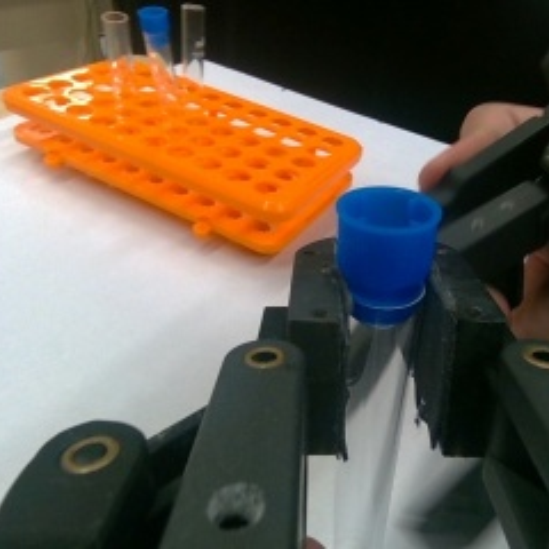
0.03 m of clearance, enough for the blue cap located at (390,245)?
yep
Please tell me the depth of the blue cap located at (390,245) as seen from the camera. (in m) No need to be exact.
The depth is 0.09 m.
